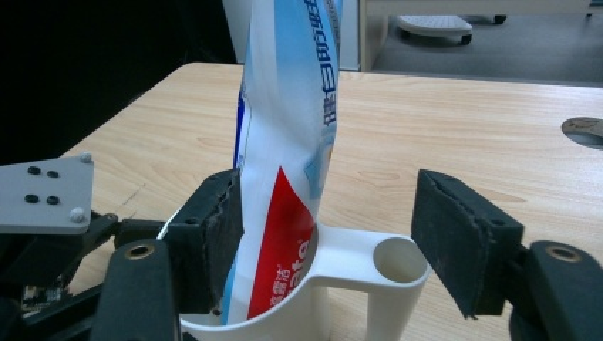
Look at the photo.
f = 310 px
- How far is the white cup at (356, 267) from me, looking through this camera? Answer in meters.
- 0.116 m
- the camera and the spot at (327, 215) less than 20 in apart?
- Yes
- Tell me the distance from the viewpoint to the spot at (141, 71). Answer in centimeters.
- 140.8 cm
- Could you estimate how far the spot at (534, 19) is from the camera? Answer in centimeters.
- 182.9 cm
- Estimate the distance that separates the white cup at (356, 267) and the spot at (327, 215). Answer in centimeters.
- 14.5 cm
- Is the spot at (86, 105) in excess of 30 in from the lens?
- Yes
